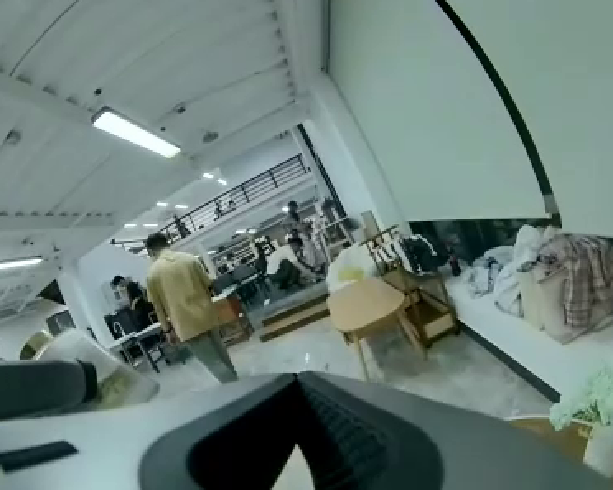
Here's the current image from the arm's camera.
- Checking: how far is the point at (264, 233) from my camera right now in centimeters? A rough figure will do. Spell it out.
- Four hundred fifty-three centimetres.
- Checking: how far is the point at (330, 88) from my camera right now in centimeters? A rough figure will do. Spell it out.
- Two hundred forty-four centimetres.
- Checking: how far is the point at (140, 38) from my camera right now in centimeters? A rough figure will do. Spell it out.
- One hundred thirty-three centimetres.
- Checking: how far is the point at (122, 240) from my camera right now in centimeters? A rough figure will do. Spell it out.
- Four hundred twenty-six centimetres.
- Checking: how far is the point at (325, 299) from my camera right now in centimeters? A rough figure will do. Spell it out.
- Three hundred fifty-nine centimetres.
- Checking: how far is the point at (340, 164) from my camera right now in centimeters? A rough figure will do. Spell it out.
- Three hundred seventeen centimetres.
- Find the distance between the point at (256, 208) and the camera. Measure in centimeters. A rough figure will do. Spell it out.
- Four hundred fifty-five centimetres.
